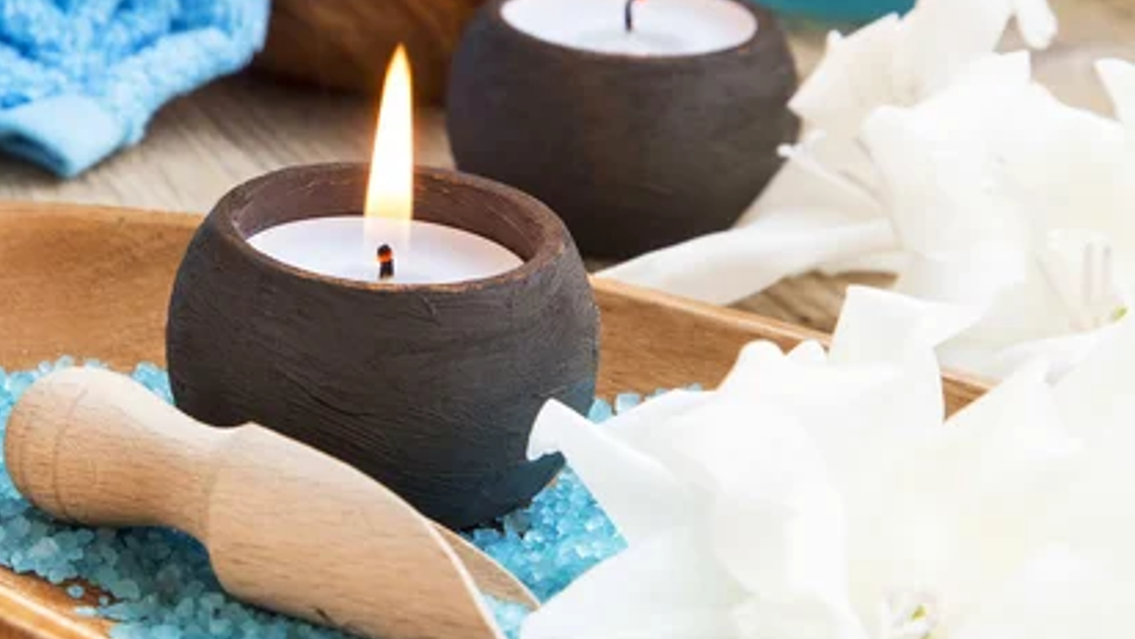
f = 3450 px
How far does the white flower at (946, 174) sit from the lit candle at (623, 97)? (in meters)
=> 0.070 meters
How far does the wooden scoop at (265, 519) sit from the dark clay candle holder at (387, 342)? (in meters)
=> 0.032 meters
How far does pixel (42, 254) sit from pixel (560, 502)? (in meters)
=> 0.103 meters
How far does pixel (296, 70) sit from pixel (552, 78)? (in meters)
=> 0.117 meters
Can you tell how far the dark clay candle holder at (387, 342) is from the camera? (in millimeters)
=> 480 millimeters
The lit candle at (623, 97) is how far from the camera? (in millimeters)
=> 600 millimeters
